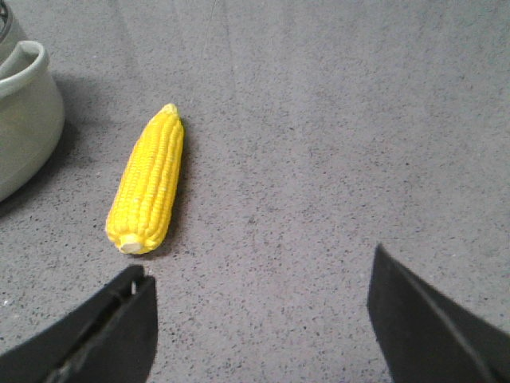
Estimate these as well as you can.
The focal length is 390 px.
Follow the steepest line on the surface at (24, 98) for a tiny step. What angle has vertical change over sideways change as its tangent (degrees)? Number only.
84
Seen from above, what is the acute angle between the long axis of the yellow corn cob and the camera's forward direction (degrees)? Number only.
6
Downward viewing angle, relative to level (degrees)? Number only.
50
